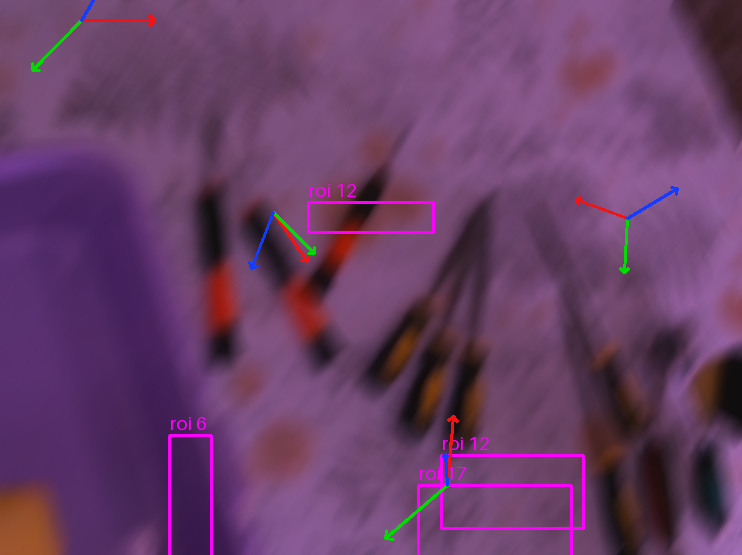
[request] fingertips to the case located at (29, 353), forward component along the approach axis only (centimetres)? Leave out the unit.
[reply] 18.1
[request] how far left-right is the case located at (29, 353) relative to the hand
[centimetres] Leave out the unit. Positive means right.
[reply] -15.8
